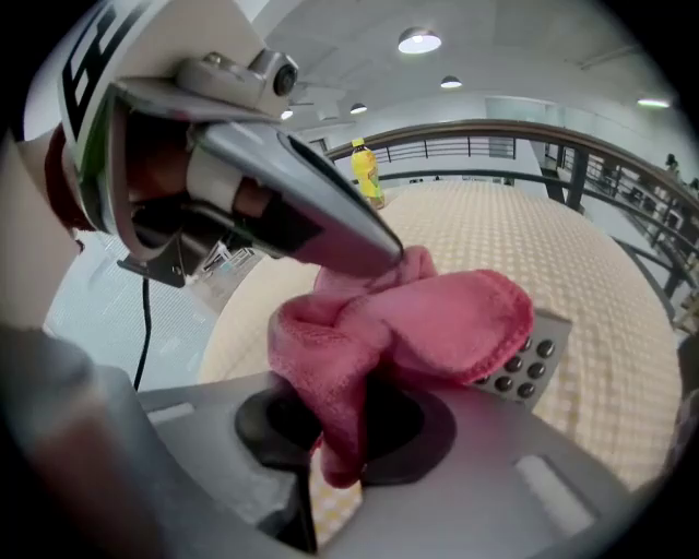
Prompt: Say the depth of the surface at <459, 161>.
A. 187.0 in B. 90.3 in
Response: A

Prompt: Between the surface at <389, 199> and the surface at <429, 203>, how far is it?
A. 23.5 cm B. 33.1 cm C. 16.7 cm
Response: C

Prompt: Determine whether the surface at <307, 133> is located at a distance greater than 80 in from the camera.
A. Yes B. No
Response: A

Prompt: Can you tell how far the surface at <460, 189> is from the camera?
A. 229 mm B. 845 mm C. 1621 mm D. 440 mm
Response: D

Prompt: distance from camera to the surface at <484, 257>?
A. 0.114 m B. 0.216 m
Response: B

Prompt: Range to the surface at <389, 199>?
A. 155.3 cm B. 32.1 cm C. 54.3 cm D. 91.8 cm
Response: C

